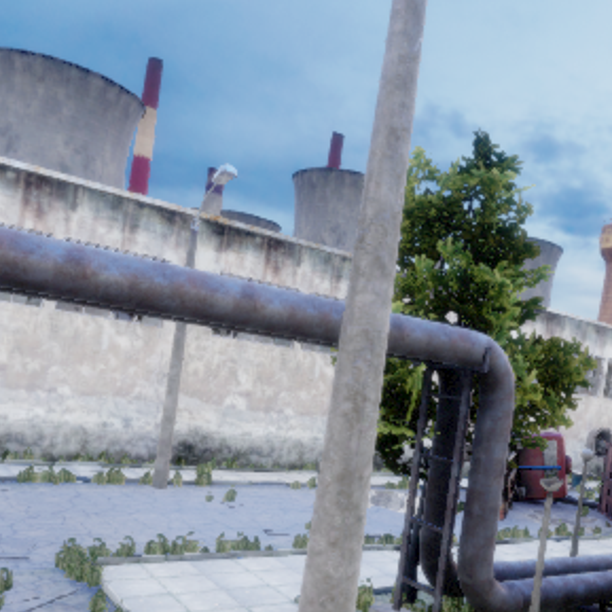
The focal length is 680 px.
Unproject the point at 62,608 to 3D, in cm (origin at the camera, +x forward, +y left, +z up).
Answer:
(1149, 392, -505)

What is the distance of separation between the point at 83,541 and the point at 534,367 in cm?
1067

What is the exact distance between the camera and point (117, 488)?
22.2m

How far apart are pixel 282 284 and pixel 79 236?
26.5 ft

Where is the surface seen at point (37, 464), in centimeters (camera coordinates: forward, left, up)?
(2494, 905, -569)

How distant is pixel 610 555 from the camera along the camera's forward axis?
44.2 ft

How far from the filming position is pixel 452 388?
1125 centimetres

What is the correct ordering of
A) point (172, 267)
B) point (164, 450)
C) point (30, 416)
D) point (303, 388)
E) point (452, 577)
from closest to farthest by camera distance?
point (172, 267) < point (452, 577) < point (164, 450) < point (30, 416) < point (303, 388)

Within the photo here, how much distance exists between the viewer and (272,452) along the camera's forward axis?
97.8 ft

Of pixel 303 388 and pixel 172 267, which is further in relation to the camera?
pixel 303 388

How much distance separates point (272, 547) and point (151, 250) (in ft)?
48.9

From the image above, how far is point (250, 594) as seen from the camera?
12924mm

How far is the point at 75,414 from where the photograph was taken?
26247 millimetres

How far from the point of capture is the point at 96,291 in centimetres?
759

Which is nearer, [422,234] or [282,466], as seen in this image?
[422,234]

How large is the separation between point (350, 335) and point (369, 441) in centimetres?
85

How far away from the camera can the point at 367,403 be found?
17.4ft

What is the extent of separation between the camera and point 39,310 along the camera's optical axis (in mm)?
25873

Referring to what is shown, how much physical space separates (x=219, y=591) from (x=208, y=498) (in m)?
8.58

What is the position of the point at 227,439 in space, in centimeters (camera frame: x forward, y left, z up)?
(2890, 310, -575)

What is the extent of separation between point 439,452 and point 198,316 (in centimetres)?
516

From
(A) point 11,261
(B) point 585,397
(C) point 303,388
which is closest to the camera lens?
(A) point 11,261

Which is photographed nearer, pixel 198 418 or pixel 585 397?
pixel 198 418
